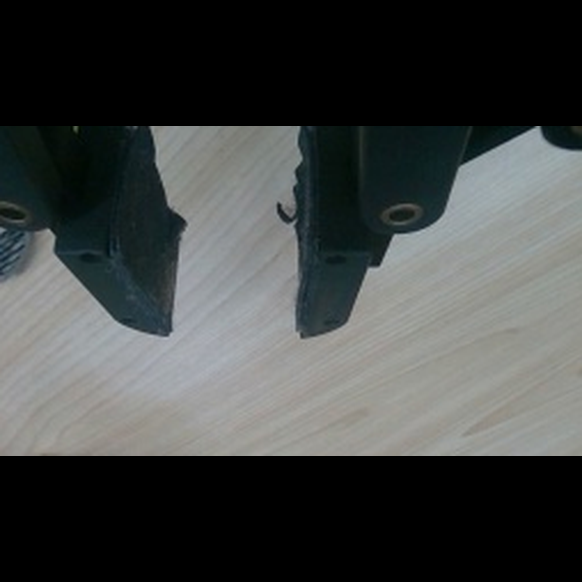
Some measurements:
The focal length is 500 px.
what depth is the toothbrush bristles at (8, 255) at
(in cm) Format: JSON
{"value_cm": 21.1}
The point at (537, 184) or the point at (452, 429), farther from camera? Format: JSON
{"value": "point at (452, 429)"}
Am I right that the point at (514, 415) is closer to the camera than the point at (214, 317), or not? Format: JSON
{"value": false}
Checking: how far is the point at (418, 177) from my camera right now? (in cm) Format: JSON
{"value_cm": 6.6}
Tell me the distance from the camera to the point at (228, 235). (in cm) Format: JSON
{"value_cm": 22.4}
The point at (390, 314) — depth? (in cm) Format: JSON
{"value_cm": 24.8}
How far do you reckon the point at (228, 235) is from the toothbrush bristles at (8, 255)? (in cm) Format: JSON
{"value_cm": 9.5}
